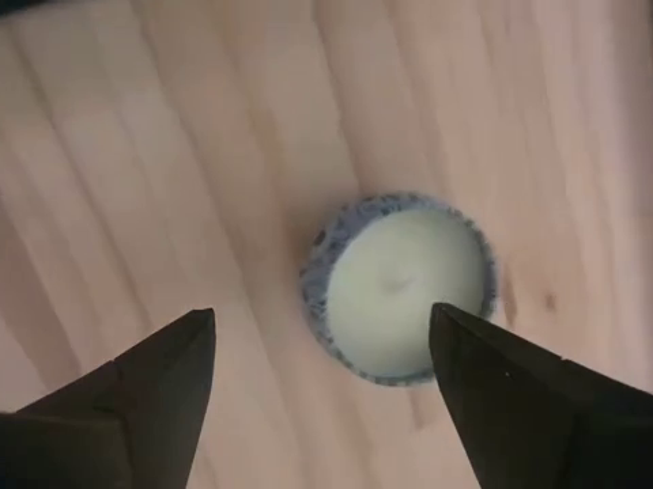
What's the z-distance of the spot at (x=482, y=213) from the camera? The camera is 18.1 cm from the spot at (x=482, y=213).
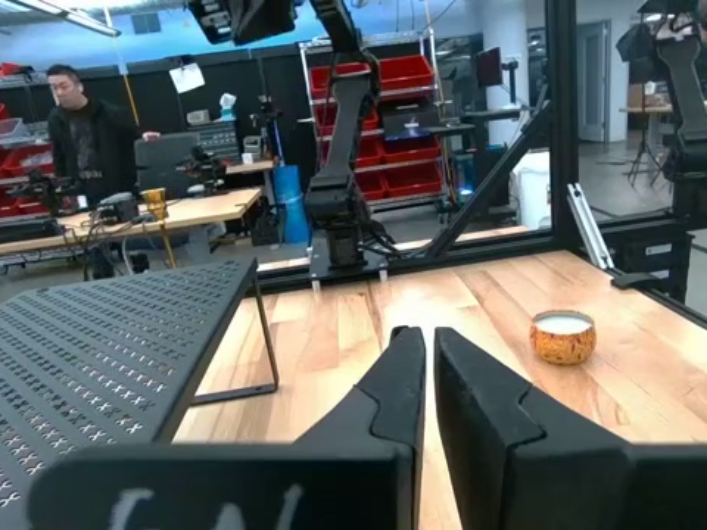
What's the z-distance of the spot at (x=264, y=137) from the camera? The camera is 448.8 cm from the spot at (x=264, y=137).
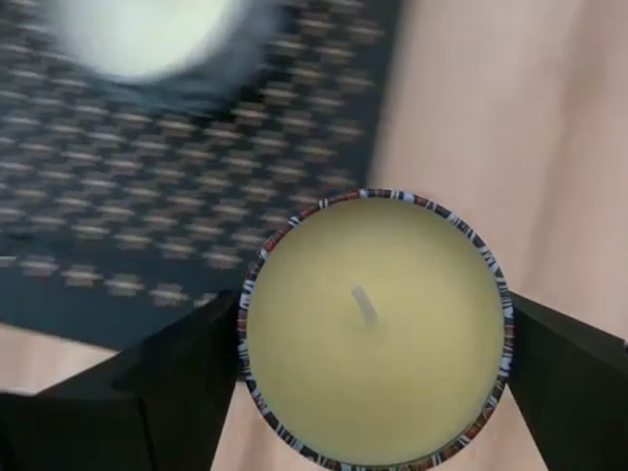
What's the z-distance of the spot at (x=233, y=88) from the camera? The camera is 14.1 cm from the spot at (x=233, y=88).
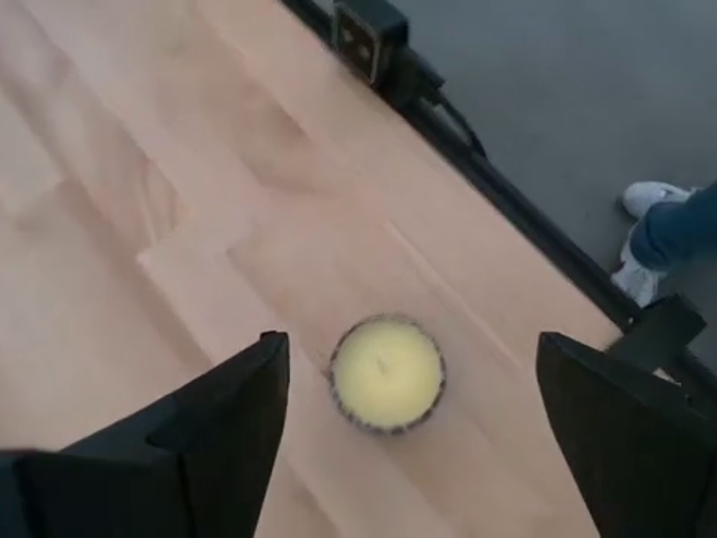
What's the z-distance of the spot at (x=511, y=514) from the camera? The camera is 25.6 cm from the spot at (x=511, y=514).
